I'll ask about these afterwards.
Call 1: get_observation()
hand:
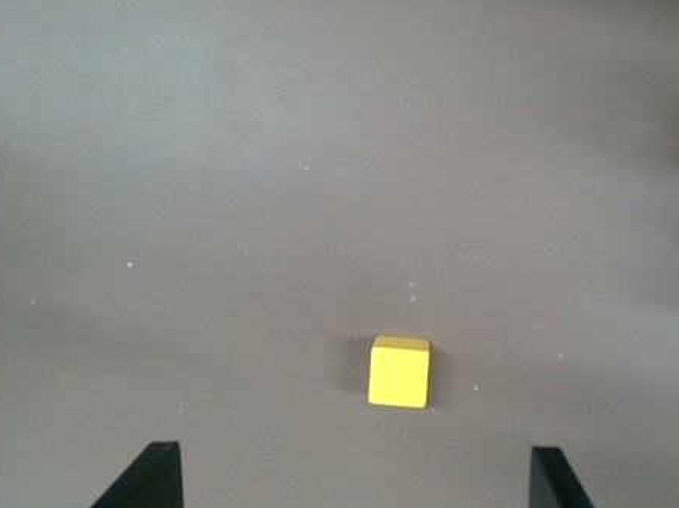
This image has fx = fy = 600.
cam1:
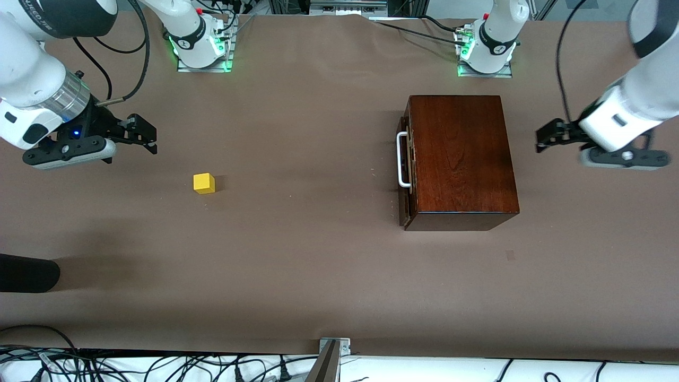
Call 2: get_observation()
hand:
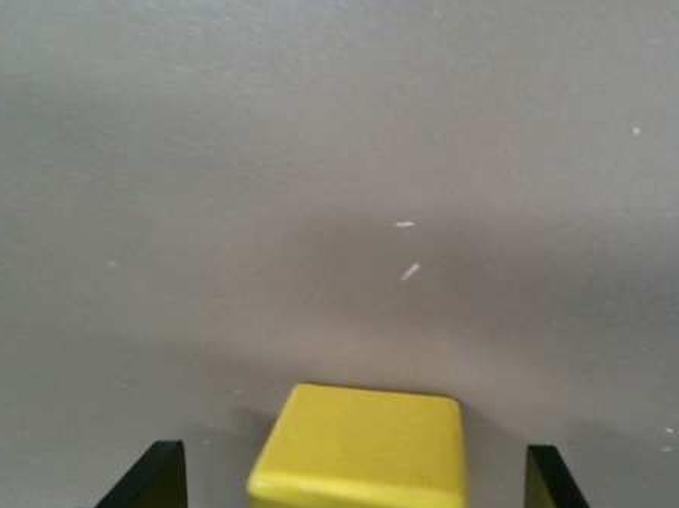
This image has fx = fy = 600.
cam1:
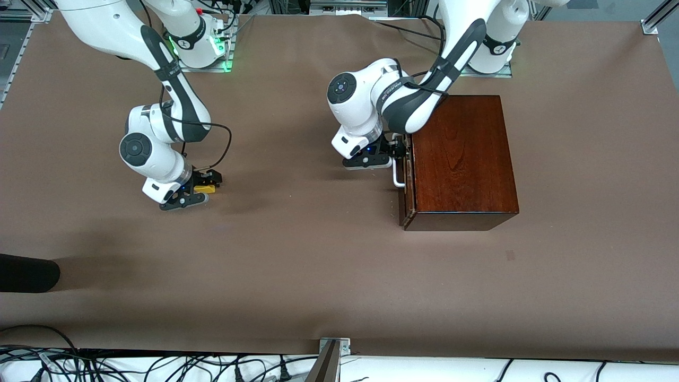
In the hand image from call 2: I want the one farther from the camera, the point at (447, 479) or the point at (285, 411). point at (285, 411)
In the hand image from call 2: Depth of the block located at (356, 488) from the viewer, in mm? 135
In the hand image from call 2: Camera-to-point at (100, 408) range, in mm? 193
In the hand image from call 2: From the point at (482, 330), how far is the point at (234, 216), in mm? 78
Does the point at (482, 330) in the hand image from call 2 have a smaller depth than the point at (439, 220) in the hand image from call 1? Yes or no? Yes.
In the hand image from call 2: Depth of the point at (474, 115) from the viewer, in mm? 156
